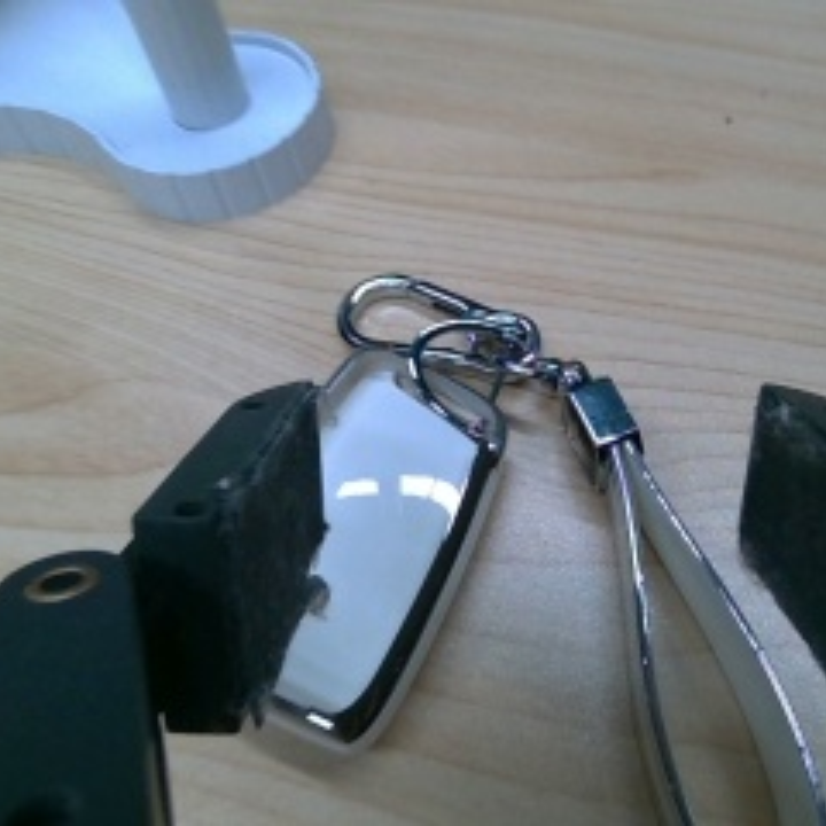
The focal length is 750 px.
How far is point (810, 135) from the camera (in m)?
0.193
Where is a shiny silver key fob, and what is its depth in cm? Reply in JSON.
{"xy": [411, 456], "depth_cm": 13.3}
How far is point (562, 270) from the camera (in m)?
0.174
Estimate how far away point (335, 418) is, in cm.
13.7
